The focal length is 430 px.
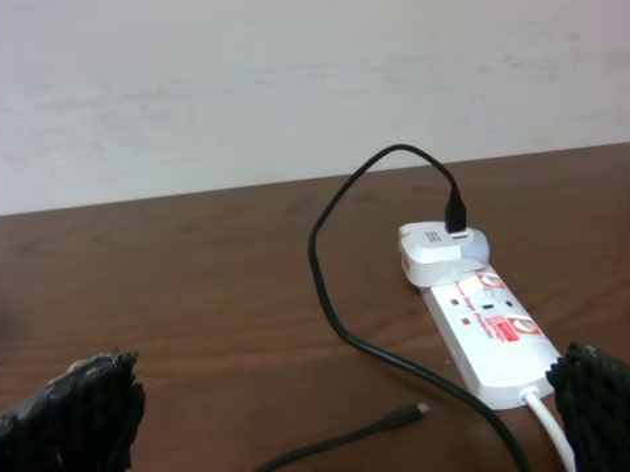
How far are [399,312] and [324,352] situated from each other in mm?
76

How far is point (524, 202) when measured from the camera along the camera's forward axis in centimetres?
50.5

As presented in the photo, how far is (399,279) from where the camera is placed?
0.401 metres

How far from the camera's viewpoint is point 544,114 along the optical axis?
61.1cm

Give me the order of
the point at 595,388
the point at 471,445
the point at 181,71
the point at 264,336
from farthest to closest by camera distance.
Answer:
the point at 181,71 → the point at 264,336 → the point at 471,445 → the point at 595,388

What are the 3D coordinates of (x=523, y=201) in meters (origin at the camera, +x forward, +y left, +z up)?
(0.509, -0.255, 0.043)

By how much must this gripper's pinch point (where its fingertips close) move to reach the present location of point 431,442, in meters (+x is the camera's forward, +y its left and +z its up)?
(0.163, -0.067, -0.092)

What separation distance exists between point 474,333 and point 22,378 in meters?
0.349

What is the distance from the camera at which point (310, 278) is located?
1.368ft

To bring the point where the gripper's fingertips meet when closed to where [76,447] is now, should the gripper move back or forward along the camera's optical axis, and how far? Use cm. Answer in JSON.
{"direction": "back", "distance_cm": 1.9}

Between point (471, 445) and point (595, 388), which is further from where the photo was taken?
point (471, 445)

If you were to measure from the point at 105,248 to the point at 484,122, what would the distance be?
53.5 centimetres

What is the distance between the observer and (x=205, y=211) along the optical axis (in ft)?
1.866

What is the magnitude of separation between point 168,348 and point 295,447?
0.478ft

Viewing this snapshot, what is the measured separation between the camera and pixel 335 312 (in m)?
0.369

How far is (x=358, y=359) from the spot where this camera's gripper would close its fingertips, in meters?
0.237

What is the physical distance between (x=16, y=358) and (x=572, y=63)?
0.733 metres

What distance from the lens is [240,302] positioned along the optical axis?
0.398 meters

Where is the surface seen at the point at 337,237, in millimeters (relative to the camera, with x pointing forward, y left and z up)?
(479, -27, -2)

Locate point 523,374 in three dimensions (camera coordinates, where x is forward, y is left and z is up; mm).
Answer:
(264, -132, -88)

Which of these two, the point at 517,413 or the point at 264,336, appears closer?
the point at 517,413

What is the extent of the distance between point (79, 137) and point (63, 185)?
0.077 metres

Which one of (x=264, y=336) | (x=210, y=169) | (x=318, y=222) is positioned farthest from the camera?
(x=210, y=169)

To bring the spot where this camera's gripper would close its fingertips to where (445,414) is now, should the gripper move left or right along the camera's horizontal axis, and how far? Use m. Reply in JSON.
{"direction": "right", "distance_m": 0.081}

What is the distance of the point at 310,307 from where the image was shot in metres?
0.380

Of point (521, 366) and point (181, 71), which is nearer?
point (521, 366)

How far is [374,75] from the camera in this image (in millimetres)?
563
